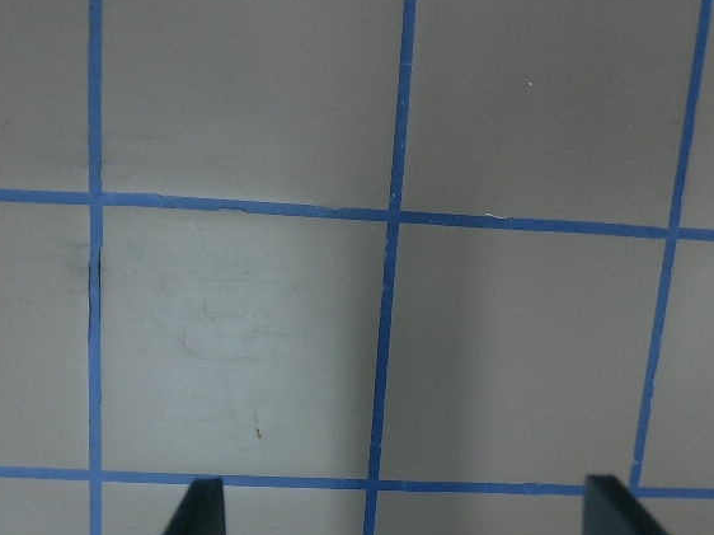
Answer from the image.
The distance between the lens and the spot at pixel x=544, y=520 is 53.7 centimetres.
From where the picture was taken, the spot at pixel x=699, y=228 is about 50.6 centimetres away.
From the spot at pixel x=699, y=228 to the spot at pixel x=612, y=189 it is 8.5 centimetres.
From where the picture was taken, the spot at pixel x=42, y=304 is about 48.3 centimetres away.
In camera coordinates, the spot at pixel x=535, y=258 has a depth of 50.2 centimetres.
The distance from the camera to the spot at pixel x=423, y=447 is 52.1 centimetres.
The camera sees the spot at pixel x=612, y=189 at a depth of 49.7 centimetres.
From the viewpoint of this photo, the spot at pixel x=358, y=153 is 48.1 centimetres away.
